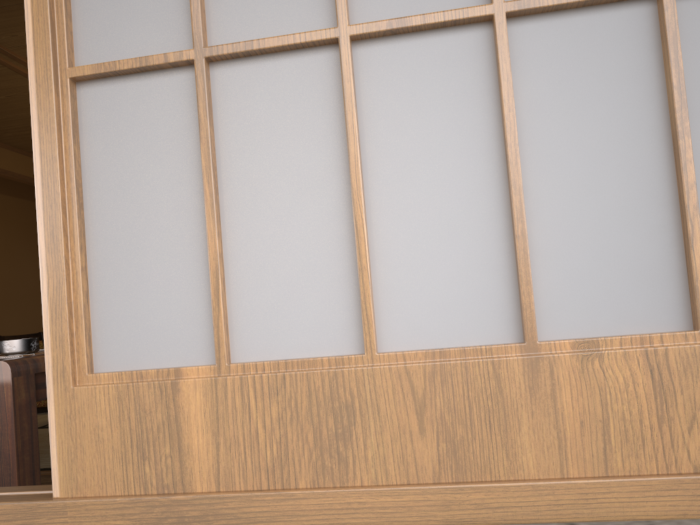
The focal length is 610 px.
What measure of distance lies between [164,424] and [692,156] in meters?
0.49

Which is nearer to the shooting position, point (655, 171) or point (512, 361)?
point (512, 361)

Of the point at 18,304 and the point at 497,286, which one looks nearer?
the point at 497,286

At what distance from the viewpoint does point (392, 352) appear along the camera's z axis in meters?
0.52

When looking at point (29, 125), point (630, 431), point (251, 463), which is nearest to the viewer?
point (630, 431)

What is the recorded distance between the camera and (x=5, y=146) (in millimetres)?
6248

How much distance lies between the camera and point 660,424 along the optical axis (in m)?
0.47

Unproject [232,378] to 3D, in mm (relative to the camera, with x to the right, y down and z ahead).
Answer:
(-102, 90, 524)

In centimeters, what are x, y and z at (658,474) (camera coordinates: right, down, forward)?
(24, 15, 47)

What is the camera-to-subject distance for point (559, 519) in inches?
18.6

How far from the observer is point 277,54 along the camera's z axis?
364 cm

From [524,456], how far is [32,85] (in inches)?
21.5

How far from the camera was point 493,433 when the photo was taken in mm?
489

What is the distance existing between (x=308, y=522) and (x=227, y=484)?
0.08 m

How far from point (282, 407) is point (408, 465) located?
115mm

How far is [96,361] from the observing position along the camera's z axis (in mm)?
3394

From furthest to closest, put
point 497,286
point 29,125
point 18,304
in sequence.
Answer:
point 18,304 > point 29,125 > point 497,286

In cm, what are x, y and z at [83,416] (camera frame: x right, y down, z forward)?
(-24, 13, 54)

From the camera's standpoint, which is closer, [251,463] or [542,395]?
[542,395]

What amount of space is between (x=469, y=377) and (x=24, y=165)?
7.14 metres

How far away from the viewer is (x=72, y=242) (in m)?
0.56

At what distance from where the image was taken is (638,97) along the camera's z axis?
340 cm

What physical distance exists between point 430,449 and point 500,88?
31 cm
